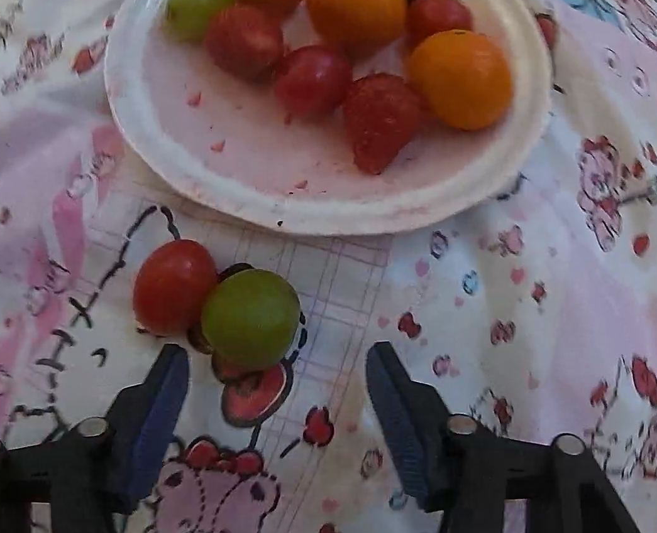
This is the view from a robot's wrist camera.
<question>Range to the green grape near (250, 317)? Report lengths in cm. Round it.</question>
<answer>12 cm.</answer>
<question>What distance separates the white paper plate near (180, 149) from the camera? Report lengths in cm. Round it.</question>
<answer>13 cm.</answer>
<question>Need depth of the red tomato near (175, 287) from the camera. Report lengths in cm. Round it.</question>
<answer>12 cm.</answer>
